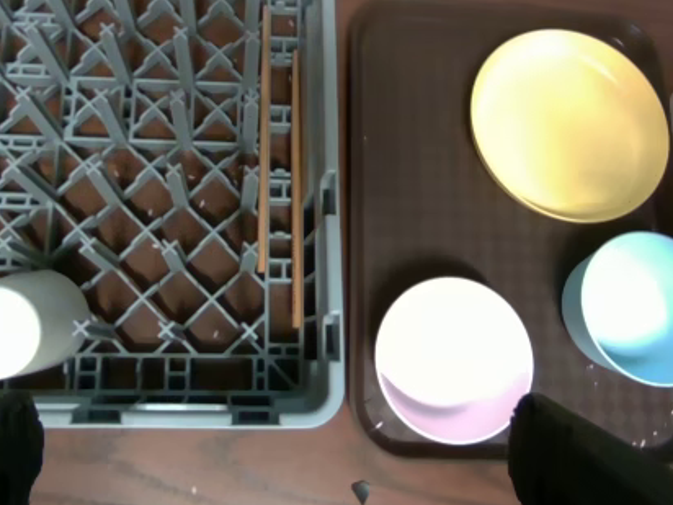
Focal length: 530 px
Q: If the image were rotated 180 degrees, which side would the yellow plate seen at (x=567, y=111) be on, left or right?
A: Left.
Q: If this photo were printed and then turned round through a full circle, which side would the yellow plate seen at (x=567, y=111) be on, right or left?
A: Right.
